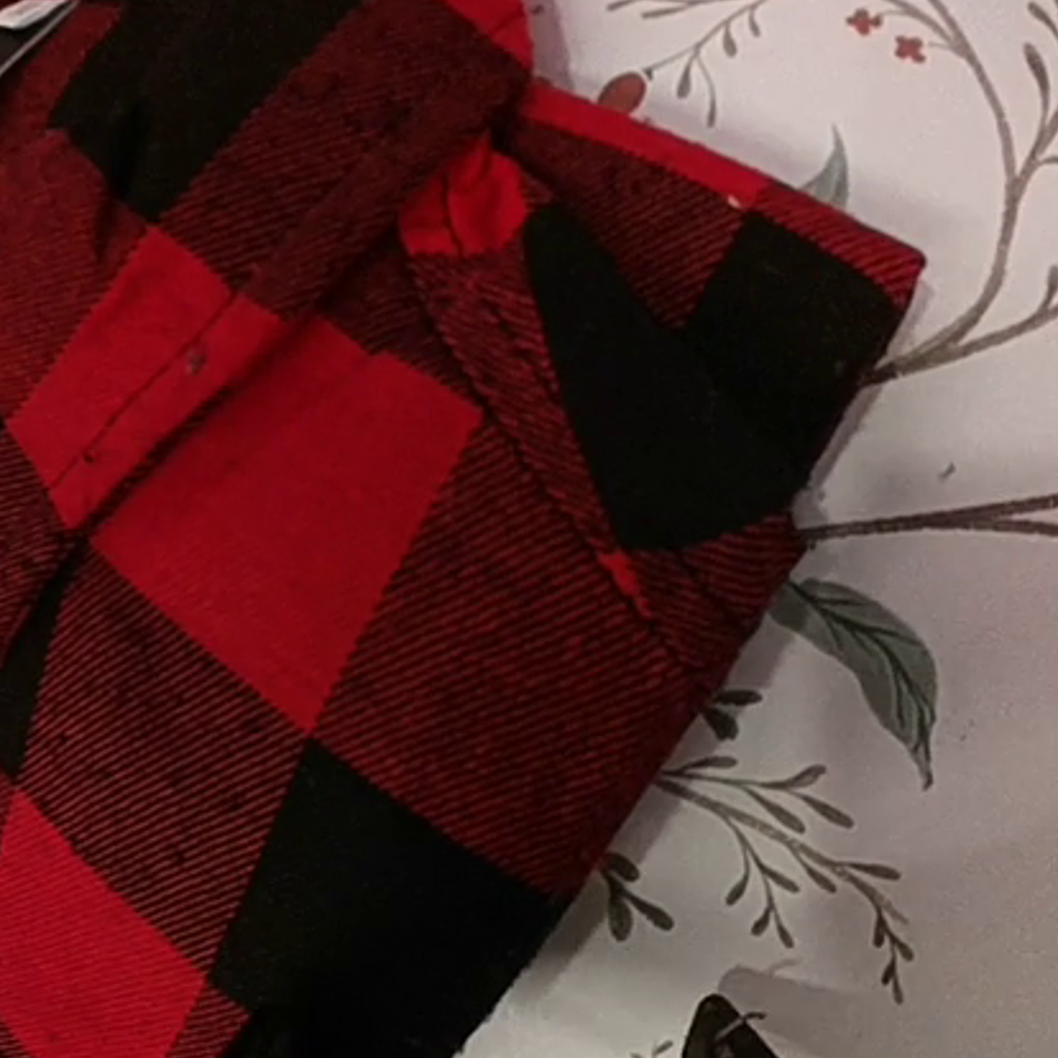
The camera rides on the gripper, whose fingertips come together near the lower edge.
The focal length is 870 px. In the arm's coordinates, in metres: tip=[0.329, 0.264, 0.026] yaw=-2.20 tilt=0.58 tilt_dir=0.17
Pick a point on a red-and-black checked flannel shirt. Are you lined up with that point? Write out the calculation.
Red-and-black checked flannel shirt: pixel (226, 525)
Going straight down, the gripper lands at: (488, 1041)
Gap right in the picture ≈ -0.023 m
Gap up in the picture ≈ 0.060 m
Picture right, in the arm's axes = (cos(yaw), sin(yaw)) = (cos(-2.20), sin(-2.20)) = (-0.589, -0.808)
Picture up, in the arm's axes = (-sin(yaw), cos(yaw)) = (0.808, -0.589)
Move = gap right × picture right + gap up × picture up = -0.023 × (-0.589, -0.808) + 0.060 × (0.808, -0.589) = (0.062, -0.017) m
Goal = tip + move = (0.329, 0.264) + (0.062, -0.017) = (0.391, 0.247) m
Distance to move = √(0.062² + (-0.017)²) = 0.064 m
Lined up (within 0.02 m)? 0.064 ≥ 0.02, so no
